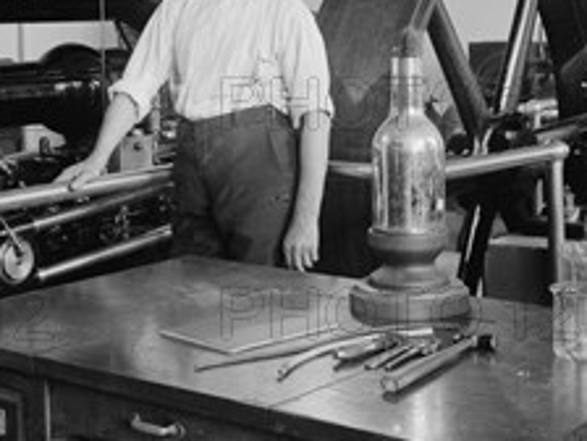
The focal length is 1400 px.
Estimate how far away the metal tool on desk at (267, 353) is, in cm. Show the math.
Endpoints: (197, 365), (357, 335)
Physical span ≈ 20.5 cm
Apparent span = sqrt((357 - 197)^2 + (365 - 335)^2) = 163 px
Distance = focal length * physical span / apparent span = 1400 * 20.5 / 163 = 176.1 cm
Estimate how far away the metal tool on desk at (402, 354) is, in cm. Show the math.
Endpoints: (367, 370), (436, 339)
Physical span ≈ 9.5 cm
Apparent span = sqrt((436 - 367)^2 + (370 - 339)^2) = 76 px
Distance = focal length * physical span / apparent span = 1400 * 9.5 / 76 = 175.0 cm
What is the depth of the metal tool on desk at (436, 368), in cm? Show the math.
Endpoints: (382, 392), (493, 335)
Physical span ≈ 15.0 cm
Apparent span = sqrt((493 - 382)^2 + (392 - 335)^2) = 125 px
Distance = focal length * physical span / apparent span = 1400 * 15.0 / 125 = 168.0 cm
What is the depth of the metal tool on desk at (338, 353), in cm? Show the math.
Endpoints: (278, 370), (393, 336)
Physical span ≈ 15.3 cm
Apparent span = sqrt((393 - 278)^2 + (370 - 336)^2) = 120 px
Distance = focal length * physical span / apparent span = 1400 * 15.3 / 120 = 178.5 cm
